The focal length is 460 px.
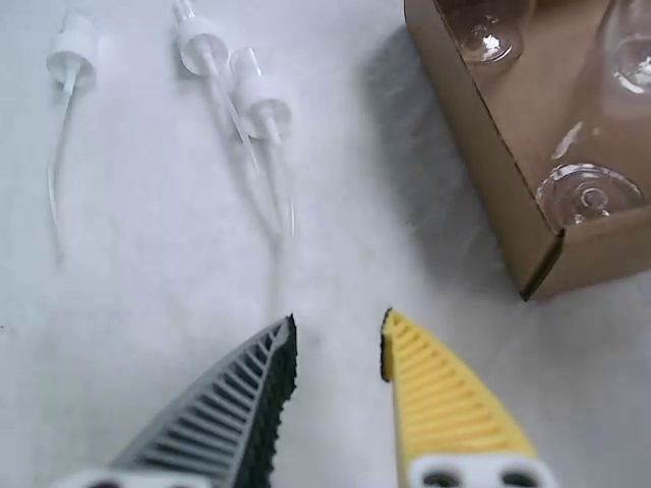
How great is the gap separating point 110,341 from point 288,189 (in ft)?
0.31

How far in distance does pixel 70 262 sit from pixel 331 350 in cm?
11.9

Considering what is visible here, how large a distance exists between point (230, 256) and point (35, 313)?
0.278 feet

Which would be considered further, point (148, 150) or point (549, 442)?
point (148, 150)

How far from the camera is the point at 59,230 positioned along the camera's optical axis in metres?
0.21

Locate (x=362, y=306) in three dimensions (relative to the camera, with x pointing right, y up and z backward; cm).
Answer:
(1.7, -2.5, -17.6)

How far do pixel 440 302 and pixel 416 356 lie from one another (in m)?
0.06

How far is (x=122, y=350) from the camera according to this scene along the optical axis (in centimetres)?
18.2

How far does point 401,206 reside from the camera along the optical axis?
189 mm

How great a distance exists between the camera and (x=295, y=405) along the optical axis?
0.17 m

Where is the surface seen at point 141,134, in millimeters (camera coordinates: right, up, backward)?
(-84, 51, -221)

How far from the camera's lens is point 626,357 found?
15.9 centimetres

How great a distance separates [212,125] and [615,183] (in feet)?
0.56

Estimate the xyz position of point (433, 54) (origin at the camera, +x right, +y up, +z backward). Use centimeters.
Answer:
(4.8, 7.8, -19.3)

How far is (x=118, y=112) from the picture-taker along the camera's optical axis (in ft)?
0.75

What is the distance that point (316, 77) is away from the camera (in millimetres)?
220

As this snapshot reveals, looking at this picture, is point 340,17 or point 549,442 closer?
point 549,442

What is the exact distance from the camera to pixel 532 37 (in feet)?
0.68

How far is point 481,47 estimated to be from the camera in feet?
0.68

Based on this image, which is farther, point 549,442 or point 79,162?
point 79,162

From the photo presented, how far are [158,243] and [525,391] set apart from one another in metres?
0.15
